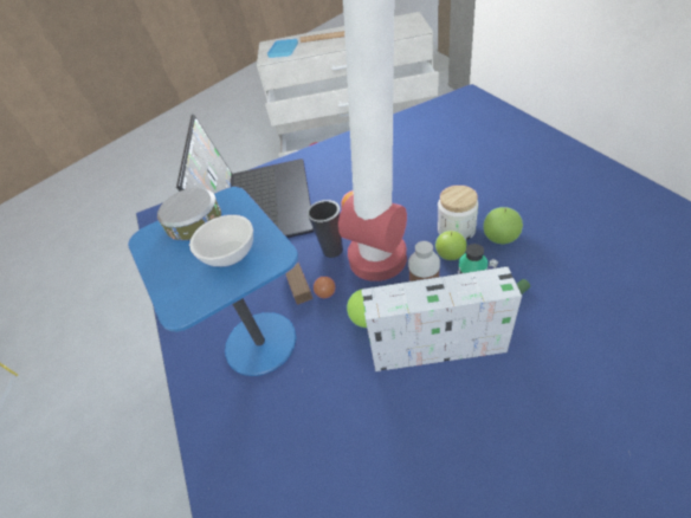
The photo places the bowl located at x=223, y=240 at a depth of 583 millimeters.
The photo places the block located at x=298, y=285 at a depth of 821 millimeters.
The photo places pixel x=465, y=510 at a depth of 543 millimeters.
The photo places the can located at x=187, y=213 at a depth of 591 millimeters.
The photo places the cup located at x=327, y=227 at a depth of 826 millimeters.
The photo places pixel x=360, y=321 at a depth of 728 millimeters.
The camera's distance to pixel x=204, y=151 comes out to 1012 millimeters.
